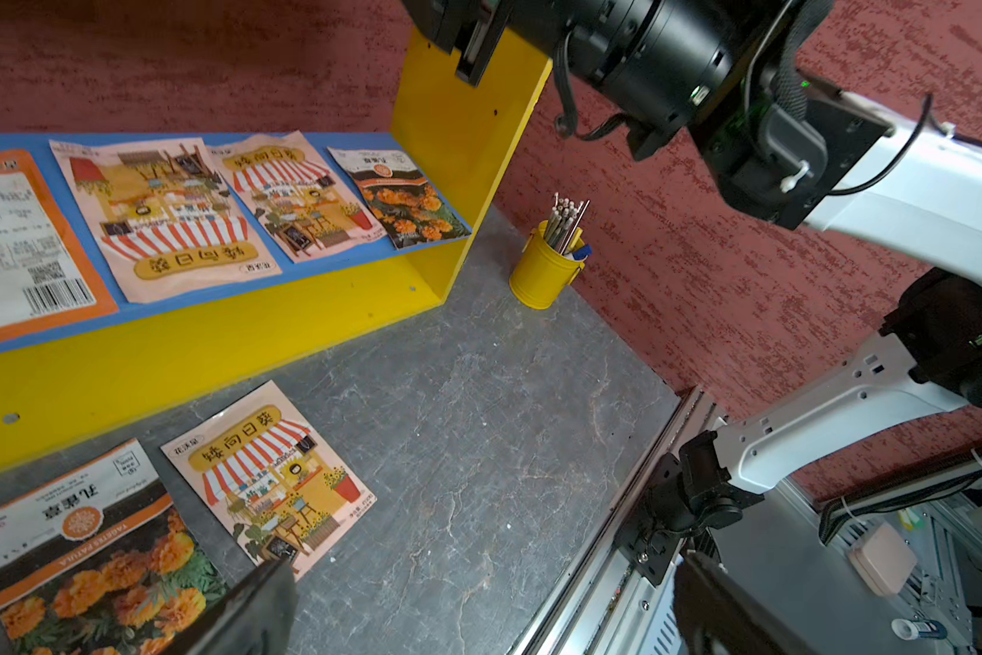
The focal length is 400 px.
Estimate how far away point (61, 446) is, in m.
0.34
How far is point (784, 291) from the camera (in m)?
0.64
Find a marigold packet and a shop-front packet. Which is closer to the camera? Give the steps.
Marigold packet: pixel (86, 550), depth ≈ 31.3 cm
Shop-front packet: pixel (269, 477), depth ≈ 39.6 cm
Compare the depths: 31.3 < 39.6
Answer: marigold packet
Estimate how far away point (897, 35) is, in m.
0.48
